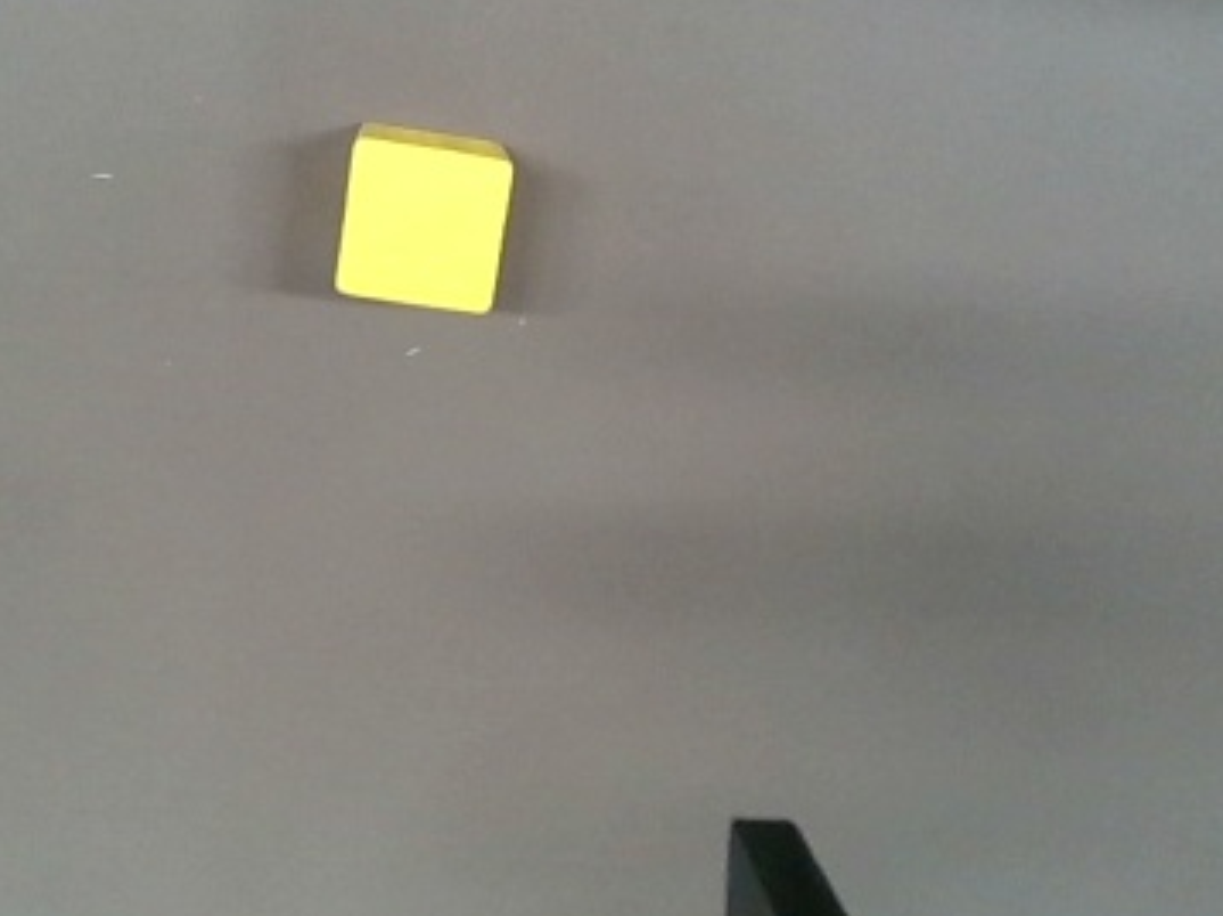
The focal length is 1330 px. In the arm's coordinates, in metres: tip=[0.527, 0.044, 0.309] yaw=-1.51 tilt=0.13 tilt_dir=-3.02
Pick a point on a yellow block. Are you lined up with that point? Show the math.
Yellow block: pixel (425, 217)
Going straight down, the gripper lands at: (391, 322)
Gap right in the image ~ 0.012 m
Gap up in the image ~ 0.043 m
Image right, in the arm's axes = (cos(yaw), sin(yaw)) = (cos(-1.51), sin(-1.51)) = (0.061, -0.998)
Image up, in the arm's axes = (-sin(yaw), cos(yaw)) = (0.998, 0.061)
Move = gap right * image right + gap up * image up = 0.012 * (0.061, -0.998) + 0.043 * (0.998, 0.061) = (0.044, -0.009) m
New position = tip + move = (0.527, 0.044) + (0.044, -0.009) = (0.571, 0.035) m
Length of the move = sqrt(0.044**2 + (-0.009)**2) = 0.045 m
Lined up (within 0.02 m)? 0.045 >= 0.02, so no
